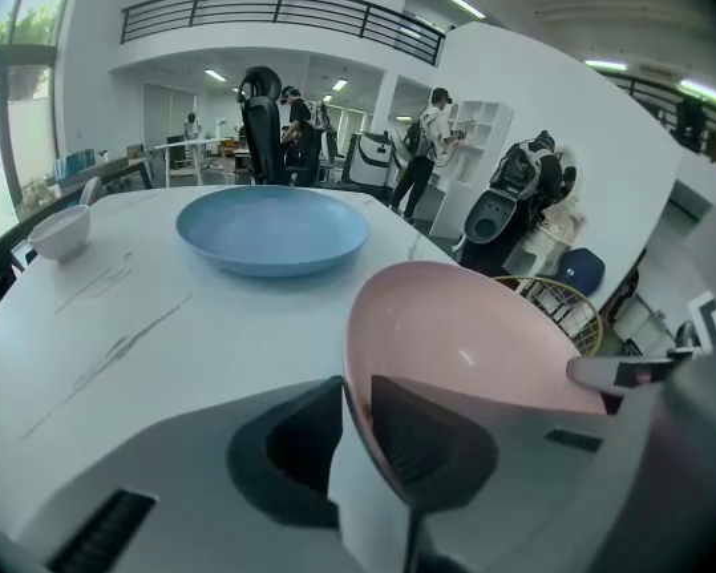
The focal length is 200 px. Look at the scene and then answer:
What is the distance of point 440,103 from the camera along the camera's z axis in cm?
167.1

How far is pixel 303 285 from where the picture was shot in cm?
19.6

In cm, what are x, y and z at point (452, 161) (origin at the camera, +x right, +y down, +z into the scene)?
(139.3, -181.9, 248.8)

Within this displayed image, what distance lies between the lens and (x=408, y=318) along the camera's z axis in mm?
154

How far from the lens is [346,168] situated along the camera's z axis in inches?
125.70

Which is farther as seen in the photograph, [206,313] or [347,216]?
[347,216]

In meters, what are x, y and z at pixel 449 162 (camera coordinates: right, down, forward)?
(1.357, -1.805, 2.509)

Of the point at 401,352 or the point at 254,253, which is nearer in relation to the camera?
the point at 401,352

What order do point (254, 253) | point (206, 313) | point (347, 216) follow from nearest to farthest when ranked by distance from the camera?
point (206, 313) < point (254, 253) < point (347, 216)

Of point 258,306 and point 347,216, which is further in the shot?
point 347,216

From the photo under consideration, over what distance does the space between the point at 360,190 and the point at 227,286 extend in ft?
11.15

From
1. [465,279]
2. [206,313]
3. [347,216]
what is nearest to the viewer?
[206,313]

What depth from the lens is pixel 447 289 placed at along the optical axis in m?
0.17

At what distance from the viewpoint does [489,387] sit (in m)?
0.14

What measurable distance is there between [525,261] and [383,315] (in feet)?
7.82

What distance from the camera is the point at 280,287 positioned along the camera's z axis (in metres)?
0.18

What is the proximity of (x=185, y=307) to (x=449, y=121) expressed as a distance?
3567 millimetres

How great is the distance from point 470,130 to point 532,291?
84.18 inches

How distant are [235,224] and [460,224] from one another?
2.80 m

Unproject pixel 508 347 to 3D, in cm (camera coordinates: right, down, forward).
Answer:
(13.4, 5.5, 15.3)

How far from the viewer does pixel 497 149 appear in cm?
185.5

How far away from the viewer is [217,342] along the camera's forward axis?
4.97 inches

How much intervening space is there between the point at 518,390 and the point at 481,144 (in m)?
2.95
